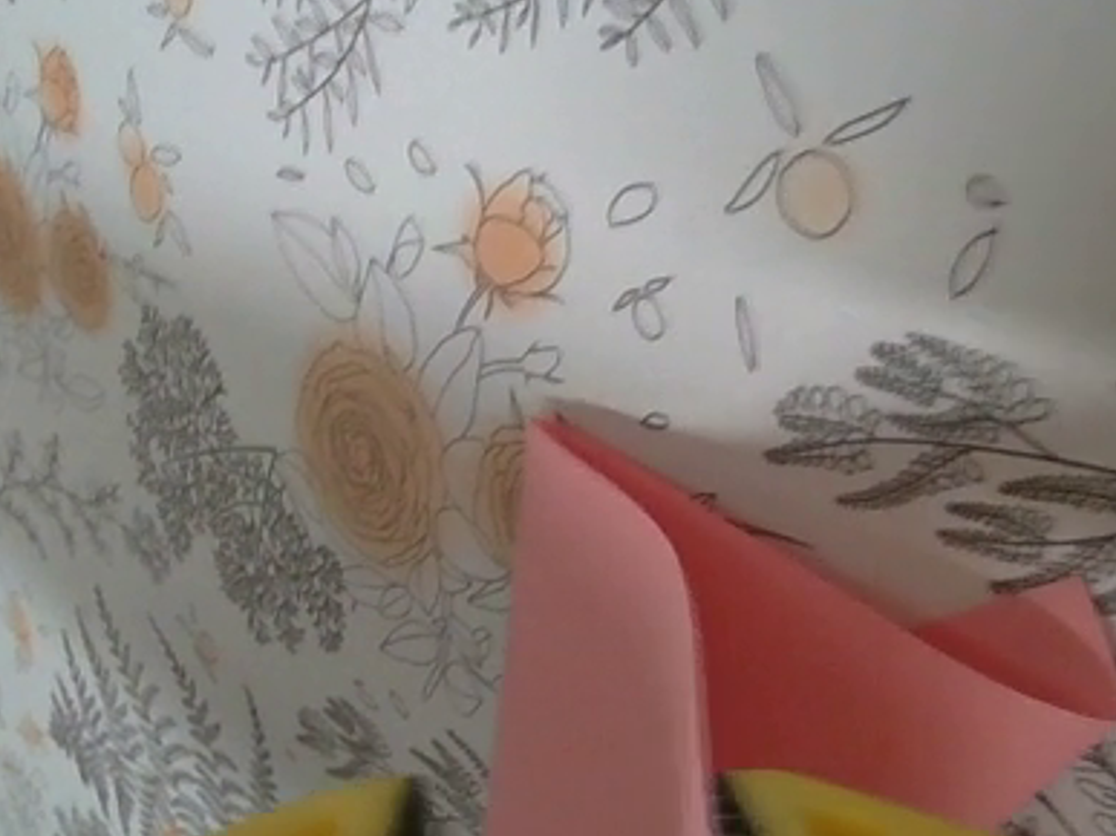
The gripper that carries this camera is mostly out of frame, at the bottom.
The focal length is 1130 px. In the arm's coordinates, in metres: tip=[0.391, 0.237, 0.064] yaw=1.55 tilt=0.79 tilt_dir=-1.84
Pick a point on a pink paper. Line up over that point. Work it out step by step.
Pink paper: pixel (682, 655)
Going straight down, the gripper lands at: (857, 636)
Offset right in the image ≈ -0.022 m
Offset up in the image ≈ -0.008 m
Image right, in the arm's axes = (cos(yaw), sin(yaw)) = (cos(1.55), sin(1.55)) = (0.021, 1.000)
Image up, in the arm's axes = (-sin(yaw), cos(yaw)) = (-1.000, 0.021)
Move = offset right * image right + offset up * image up = -0.022 * (0.021, 1.000) + (-0.008) * (-1.000, 0.021) = (0.008, -0.022) m
Target = tip + move = (0.391, 0.237) + (0.008, -0.022) = (0.399, 0.215) m
Distance to move = sqrt(0.008^2 + (-0.022)^2) = 0.023 m
Lined up already (within 0.02 m)? 0.023 >= 0.02, so no
